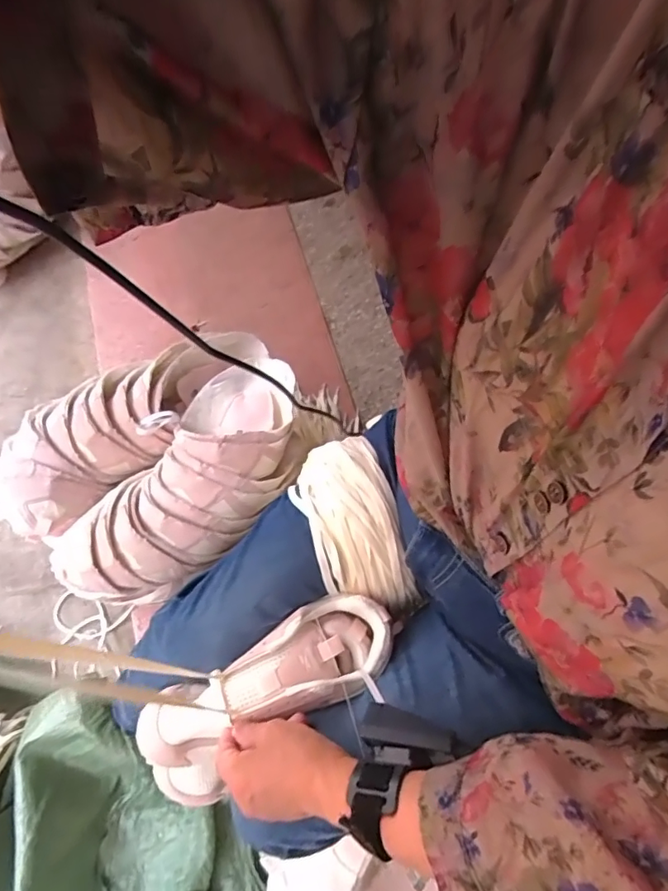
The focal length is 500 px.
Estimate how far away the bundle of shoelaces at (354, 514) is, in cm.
51.7
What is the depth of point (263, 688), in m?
0.436
